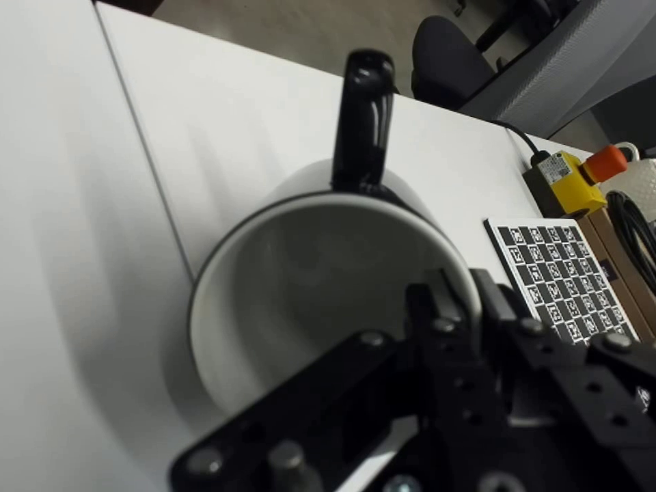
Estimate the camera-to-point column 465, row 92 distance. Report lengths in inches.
Depth: 51.1 in.
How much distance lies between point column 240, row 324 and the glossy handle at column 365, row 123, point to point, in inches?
Close to 3.3 in.
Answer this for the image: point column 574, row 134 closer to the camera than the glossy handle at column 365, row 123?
no
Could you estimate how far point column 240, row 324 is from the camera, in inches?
Close to 7.1 in.
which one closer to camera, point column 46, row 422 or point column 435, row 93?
Point column 46, row 422 is in front.
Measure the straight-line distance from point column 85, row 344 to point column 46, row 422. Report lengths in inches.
Roughly 1.1 in in a straight line.
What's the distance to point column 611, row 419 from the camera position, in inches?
That's 3.4 in.
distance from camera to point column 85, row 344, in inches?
Looks like 6.9 in.
